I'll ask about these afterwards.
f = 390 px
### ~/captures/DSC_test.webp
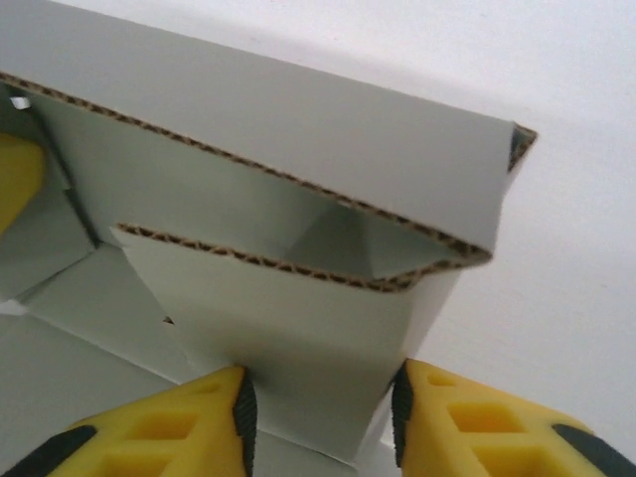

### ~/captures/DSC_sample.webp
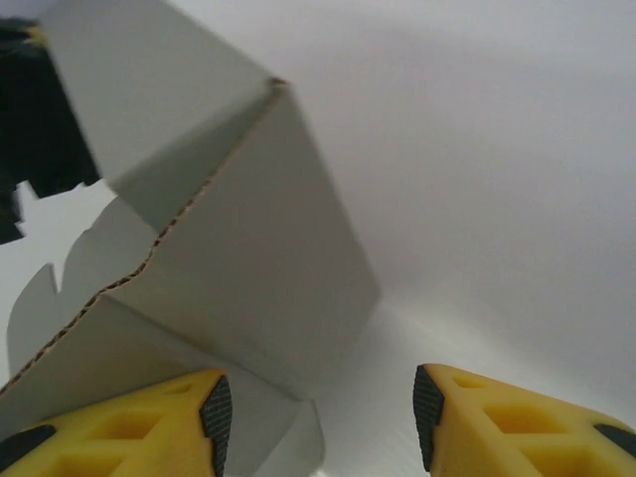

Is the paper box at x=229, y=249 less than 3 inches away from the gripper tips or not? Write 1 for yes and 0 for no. 1
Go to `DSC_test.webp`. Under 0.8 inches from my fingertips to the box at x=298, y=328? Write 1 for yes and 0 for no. 0
